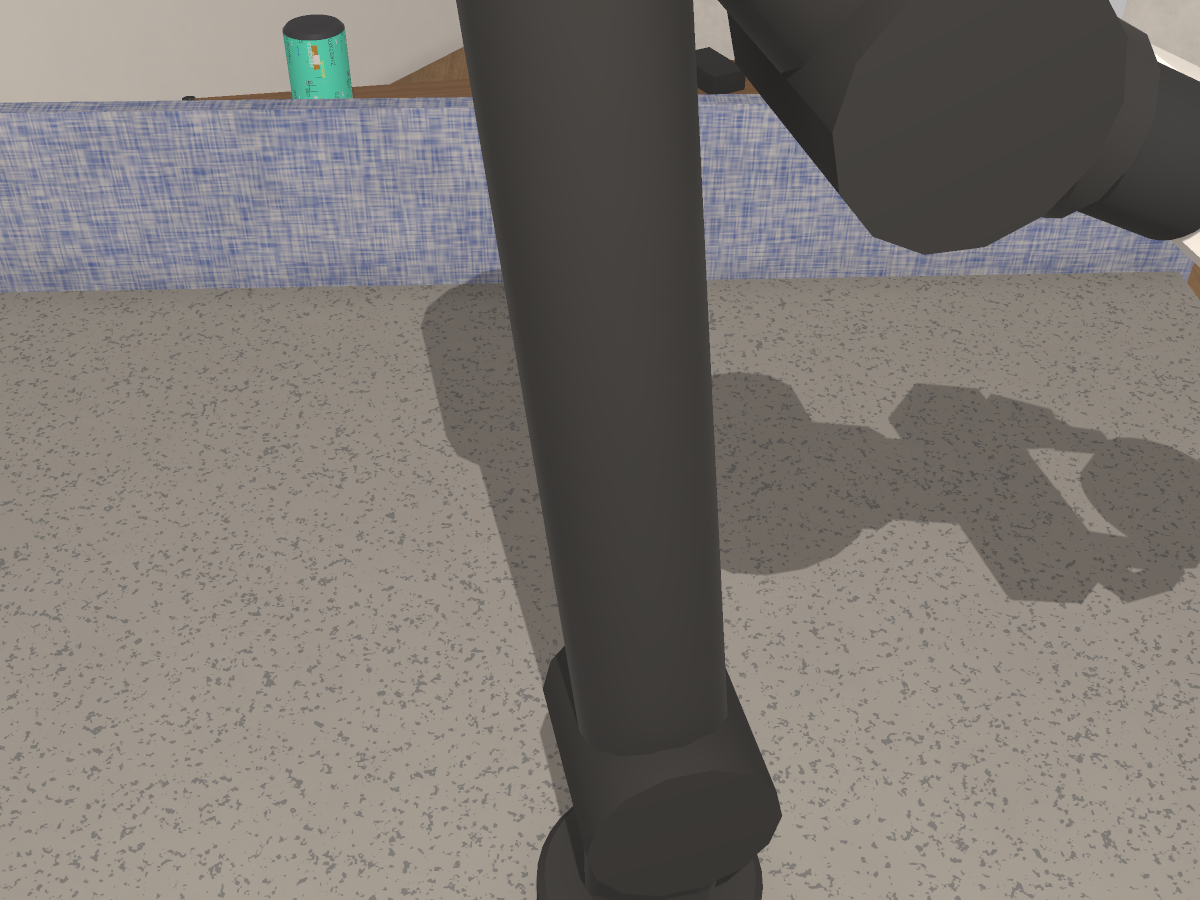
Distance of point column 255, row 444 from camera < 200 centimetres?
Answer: yes
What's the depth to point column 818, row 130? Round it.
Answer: approx. 36 centimetres
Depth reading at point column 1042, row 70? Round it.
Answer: approx. 35 centimetres
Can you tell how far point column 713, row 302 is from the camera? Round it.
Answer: approx. 113 centimetres
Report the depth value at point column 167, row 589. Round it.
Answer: approx. 86 centimetres
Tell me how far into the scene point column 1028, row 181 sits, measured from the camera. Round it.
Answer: approx. 38 centimetres
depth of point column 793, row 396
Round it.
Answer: approx. 103 centimetres
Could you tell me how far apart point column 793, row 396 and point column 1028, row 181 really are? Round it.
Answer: approx. 65 centimetres
